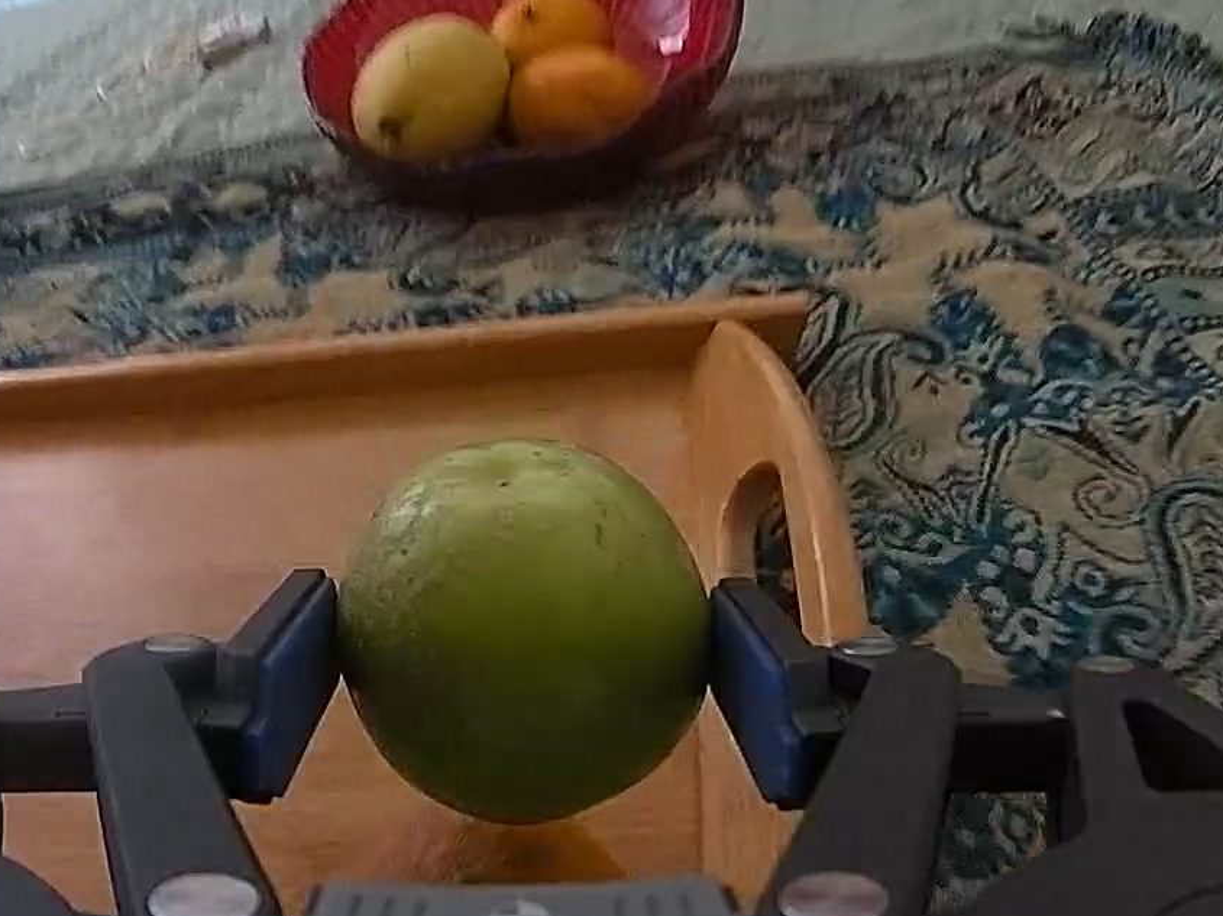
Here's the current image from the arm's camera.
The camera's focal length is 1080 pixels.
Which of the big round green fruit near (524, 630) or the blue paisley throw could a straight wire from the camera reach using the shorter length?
the big round green fruit

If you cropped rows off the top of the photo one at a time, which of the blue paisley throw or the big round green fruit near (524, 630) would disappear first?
the blue paisley throw

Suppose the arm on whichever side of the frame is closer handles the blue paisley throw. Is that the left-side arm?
no

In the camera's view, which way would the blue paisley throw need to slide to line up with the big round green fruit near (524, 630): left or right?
left

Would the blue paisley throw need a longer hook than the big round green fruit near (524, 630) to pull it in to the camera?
yes

